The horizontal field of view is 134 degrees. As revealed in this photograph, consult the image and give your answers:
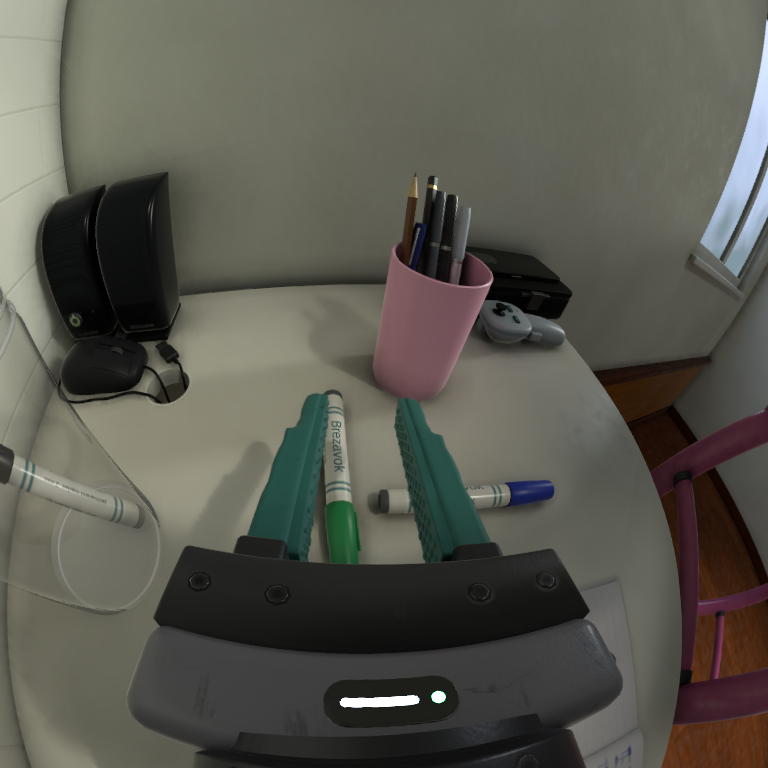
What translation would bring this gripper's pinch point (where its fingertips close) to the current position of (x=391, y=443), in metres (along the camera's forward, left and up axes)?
(0.088, -0.017, -0.033)

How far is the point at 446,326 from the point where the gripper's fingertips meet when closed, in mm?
98

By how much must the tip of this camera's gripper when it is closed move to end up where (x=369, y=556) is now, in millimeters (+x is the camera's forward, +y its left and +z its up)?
(23, -2, -97)

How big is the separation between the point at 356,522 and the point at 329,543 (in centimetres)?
2.2

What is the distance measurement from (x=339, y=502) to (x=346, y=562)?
39 mm

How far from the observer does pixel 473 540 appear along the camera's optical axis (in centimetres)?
7.6

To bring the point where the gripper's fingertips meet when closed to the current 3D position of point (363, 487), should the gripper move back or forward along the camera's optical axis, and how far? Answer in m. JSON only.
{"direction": "forward", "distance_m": 0.058}

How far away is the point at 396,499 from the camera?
8.09 inches

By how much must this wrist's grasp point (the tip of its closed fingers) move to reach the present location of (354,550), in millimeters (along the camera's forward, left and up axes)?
(10, 6, -85)

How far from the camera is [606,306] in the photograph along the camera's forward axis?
2.098 ft

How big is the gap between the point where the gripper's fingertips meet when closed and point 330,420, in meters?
0.080

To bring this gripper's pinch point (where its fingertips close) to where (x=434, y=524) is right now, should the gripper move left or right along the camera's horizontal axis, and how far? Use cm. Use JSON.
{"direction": "right", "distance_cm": 2.5}

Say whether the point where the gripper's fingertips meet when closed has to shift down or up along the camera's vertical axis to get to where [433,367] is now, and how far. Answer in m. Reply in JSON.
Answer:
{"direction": "up", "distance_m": 0.027}

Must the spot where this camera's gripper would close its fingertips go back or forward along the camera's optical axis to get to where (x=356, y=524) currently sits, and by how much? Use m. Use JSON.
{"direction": "forward", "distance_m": 0.024}

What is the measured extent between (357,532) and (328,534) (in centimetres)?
1.8

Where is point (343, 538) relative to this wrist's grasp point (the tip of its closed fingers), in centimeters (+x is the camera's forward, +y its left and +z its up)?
(1.2, 1.3, -7.8)

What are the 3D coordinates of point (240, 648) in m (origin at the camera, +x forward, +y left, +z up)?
(0.036, 0.022, -0.041)

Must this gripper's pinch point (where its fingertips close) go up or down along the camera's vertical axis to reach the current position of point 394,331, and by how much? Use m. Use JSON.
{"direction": "up", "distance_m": 0.054}

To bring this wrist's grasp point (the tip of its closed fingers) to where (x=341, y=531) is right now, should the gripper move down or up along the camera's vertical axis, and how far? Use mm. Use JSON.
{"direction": "down", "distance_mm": 75}

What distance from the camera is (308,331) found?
33.3cm
